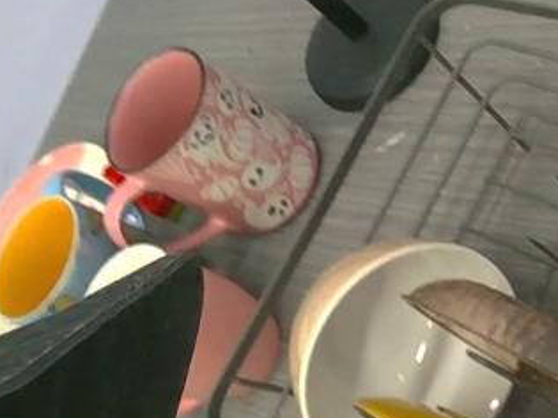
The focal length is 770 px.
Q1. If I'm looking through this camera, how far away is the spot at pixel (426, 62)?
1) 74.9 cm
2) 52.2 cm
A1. 2) 52.2 cm

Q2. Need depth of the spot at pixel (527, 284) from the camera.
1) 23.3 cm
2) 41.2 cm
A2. 2) 41.2 cm

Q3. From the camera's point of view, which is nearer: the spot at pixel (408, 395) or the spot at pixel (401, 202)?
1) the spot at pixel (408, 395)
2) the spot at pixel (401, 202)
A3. 1) the spot at pixel (408, 395)

